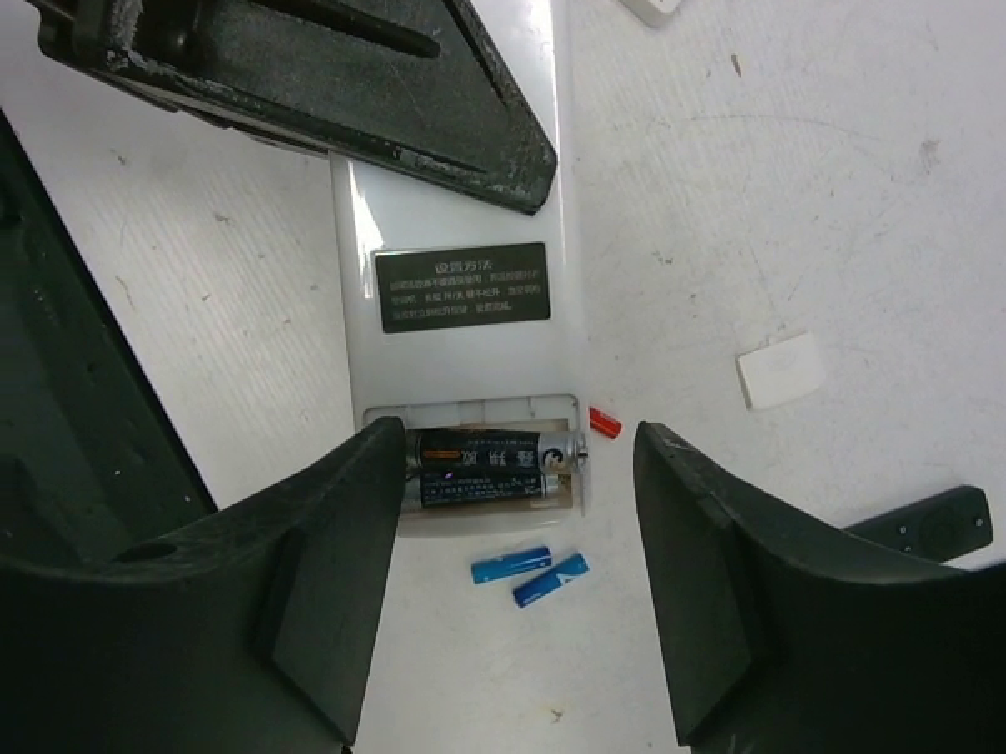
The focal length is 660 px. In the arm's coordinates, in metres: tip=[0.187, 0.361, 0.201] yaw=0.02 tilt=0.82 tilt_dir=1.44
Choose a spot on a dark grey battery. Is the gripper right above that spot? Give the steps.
Dark grey battery: at (435, 450)
Spot straight below the gripper: (516, 434)
Offset right in the picture ≈ -0.018 m
Offset up in the picture ≈ -0.004 m
Picture right, in the arm's axes = (cos(yaw), sin(yaw)) = (cos(0.02), sin(0.02)) = (1.000, 0.020)
Picture up, in the arm's axes = (-sin(yaw), cos(yaw)) = (-0.020, 1.000)
Move = offset right · picture right + offset up · picture up = -0.018 · (1.000, 0.020) + (-0.004) · (-0.020, 1.000) = (-0.018, -0.004) m
Target = tip + move = (0.187, 0.361) + (-0.018, -0.004) = (0.169, 0.357) m
Distance to move = √((-0.018)² + (-0.004)²) = 0.018 m
Lined up (within 0.02 m)? 0.018 < 0.02, so yes
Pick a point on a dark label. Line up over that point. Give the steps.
Dark label: at (442, 288)
Spot straight below the gripper: (516, 434)
Offset right in the picture ≈ -0.017 m
Offset up in the picture ≈ 0.032 m
Picture right, in the arm's axes = (cos(yaw), sin(yaw)) = (cos(0.02), sin(0.02)) = (1.000, 0.020)
Picture up, in the arm's axes = (-sin(yaw), cos(yaw)) = (-0.020, 1.000)
Move = offset right · picture right + offset up · picture up = -0.017 · (1.000, 0.020) + 0.032 · (-0.020, 1.000) = (-0.018, 0.032) m
Target = tip + move = (0.187, 0.361) + (-0.018, 0.032) = (0.169, 0.393) m
Distance to move = √((-0.018)² + 0.032²) = 0.037 m
Lined up already (within 0.02 m)? 0.037 ≥ 0.02, so no
